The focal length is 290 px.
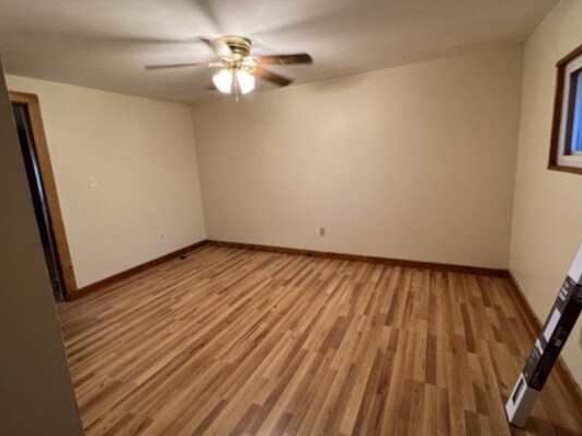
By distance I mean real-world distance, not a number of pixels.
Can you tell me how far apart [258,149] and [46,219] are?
99.6 inches

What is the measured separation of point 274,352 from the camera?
2.10 m

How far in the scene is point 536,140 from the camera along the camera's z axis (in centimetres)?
223

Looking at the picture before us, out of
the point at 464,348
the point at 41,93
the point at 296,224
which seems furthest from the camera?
the point at 296,224

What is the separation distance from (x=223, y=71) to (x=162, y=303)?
2.27 meters

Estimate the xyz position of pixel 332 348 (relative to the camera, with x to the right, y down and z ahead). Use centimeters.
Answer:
(30, 94, 210)

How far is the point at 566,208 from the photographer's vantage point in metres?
1.71

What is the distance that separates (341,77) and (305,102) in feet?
1.76

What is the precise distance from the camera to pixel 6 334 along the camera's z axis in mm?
669

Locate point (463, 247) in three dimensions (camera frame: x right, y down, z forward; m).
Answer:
(1.90, 0.31, 3.13)

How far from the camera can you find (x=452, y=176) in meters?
3.03

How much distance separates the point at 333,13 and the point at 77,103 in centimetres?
295

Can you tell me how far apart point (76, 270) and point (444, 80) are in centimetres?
443

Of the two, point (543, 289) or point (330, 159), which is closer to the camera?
point (543, 289)

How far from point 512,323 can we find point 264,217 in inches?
122

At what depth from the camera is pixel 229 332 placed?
2373mm

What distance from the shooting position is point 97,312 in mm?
2876

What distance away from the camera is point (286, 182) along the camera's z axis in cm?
401

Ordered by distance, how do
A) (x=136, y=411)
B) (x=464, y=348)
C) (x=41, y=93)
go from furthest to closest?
1. (x=41, y=93)
2. (x=464, y=348)
3. (x=136, y=411)

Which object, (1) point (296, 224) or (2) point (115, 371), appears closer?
(2) point (115, 371)

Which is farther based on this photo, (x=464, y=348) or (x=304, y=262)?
(x=304, y=262)

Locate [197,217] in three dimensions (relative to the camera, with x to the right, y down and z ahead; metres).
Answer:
(-1.53, -0.02, 4.76)

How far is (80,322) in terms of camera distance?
2719 millimetres
